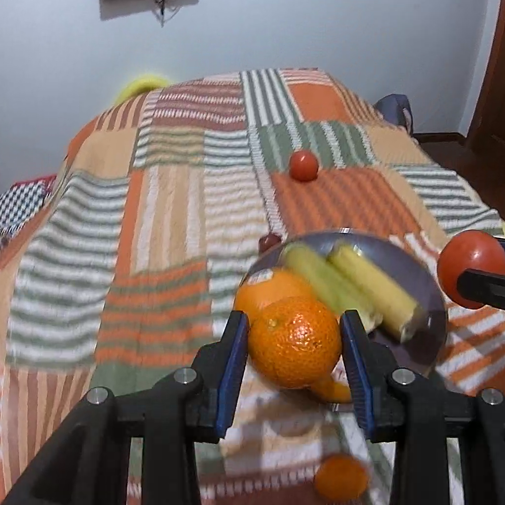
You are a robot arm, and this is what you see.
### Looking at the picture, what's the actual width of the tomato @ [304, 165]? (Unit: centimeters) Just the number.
4.5

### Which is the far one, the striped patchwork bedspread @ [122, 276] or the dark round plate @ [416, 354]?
striped patchwork bedspread

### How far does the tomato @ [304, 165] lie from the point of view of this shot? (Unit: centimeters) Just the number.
43.6

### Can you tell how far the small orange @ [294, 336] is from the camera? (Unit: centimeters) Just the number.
10.1

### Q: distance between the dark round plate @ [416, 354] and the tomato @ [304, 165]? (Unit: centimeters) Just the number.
30.6

